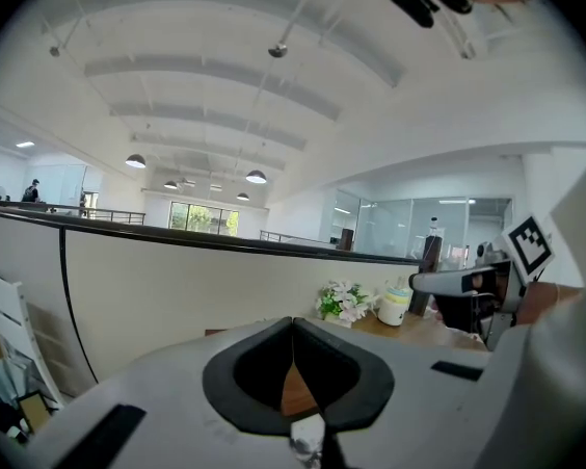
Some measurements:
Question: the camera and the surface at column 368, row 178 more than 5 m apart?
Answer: No

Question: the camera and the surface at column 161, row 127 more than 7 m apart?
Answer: No

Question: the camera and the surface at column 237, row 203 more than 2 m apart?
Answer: Yes

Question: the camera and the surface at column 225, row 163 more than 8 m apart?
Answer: No

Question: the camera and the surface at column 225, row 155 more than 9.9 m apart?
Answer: No

